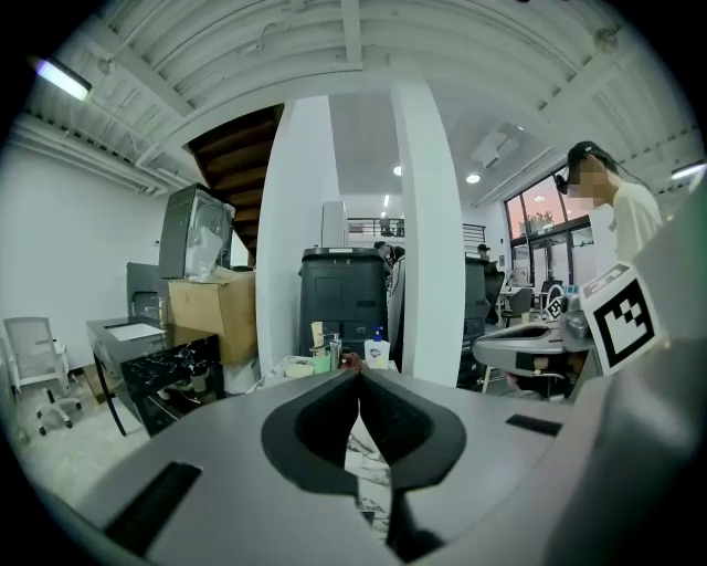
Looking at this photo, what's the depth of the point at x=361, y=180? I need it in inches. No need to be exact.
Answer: It's 219 inches away.
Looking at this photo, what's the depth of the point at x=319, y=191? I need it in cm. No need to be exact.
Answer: 188 centimeters.
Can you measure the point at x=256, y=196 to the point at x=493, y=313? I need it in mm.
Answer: Close to 3313 millimeters.
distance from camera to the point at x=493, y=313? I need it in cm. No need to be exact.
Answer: I'd estimate 164 centimeters.
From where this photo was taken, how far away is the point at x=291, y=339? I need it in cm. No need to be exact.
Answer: It's about 119 centimeters away.
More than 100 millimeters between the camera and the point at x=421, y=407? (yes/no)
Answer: no
